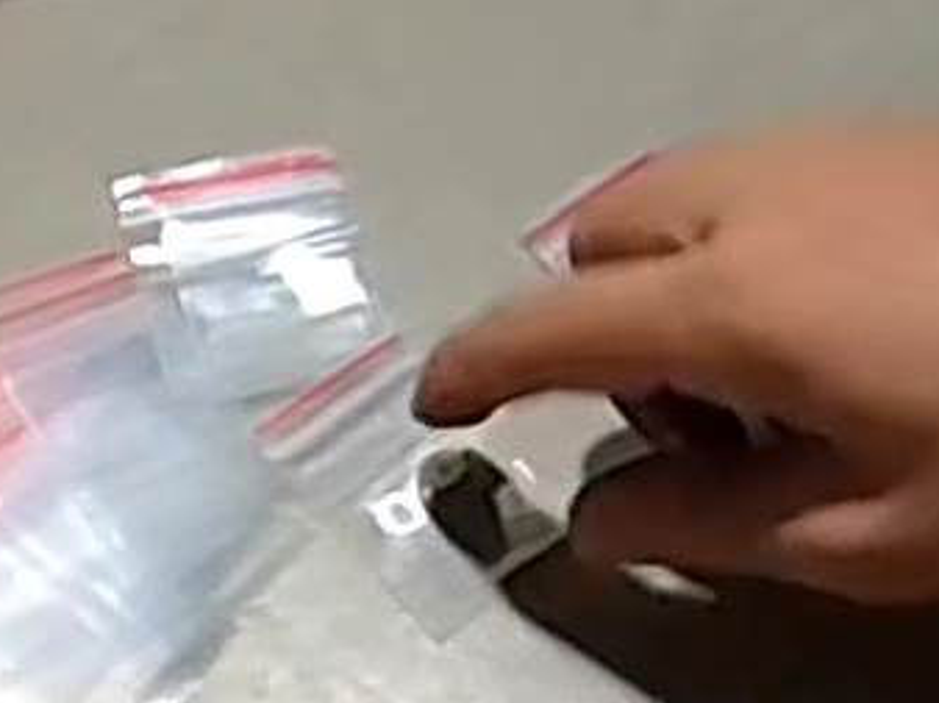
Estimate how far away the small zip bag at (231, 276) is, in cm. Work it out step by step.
Endpoints: (217, 158), (289, 397)
Real size ≈ 5.3 cm
Apparent size = √((289 − 217)² + (397 − 158)²) = 250 px
Focal length ≈ 2090 px
Depth = focal length × real size / apparent size = 2090 × 5.3 / 250 = 44.3 cm
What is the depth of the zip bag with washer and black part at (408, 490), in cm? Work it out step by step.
Endpoints: (295, 391), (485, 609)
Real size ≈ 5.7 cm
Apparent size = √((485 − 295)² + (609 − 391)²) = 289 px
Depth = focal length × real size / apparent size = 2090 × 5.7 / 289 = 41.2 cm
